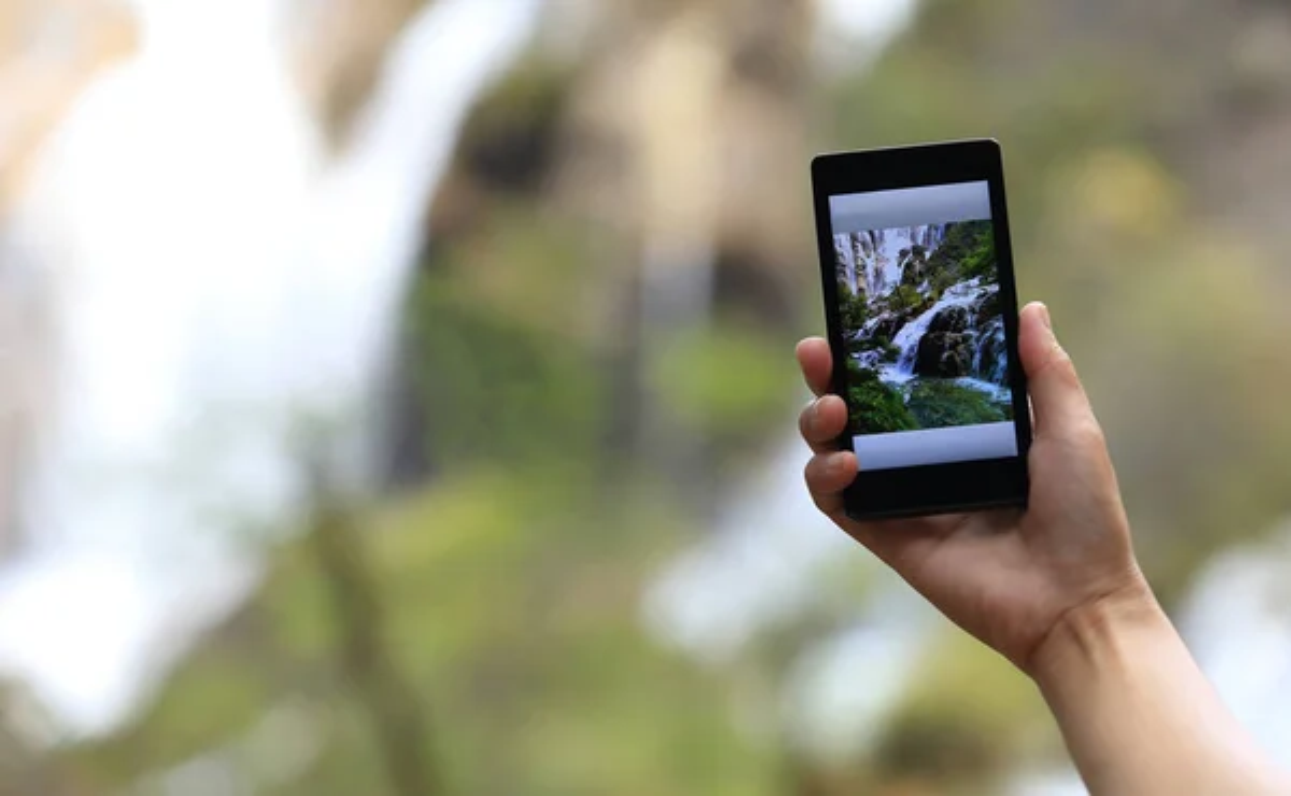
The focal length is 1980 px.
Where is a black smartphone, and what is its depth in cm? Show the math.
Pixel: (924, 325)
Endpoints: (902, 149), (945, 510)
Size in pixels = sqrt((945 - 902)^2 + (510 - 149)^2) = 364 px
Real size: about 13.6 cm
Depth = focal length * real size / size in pixels = 1980 * 13.6 / 364 = 74.0 cm
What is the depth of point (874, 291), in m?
0.744
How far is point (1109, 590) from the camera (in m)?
0.679
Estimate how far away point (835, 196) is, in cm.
74.9
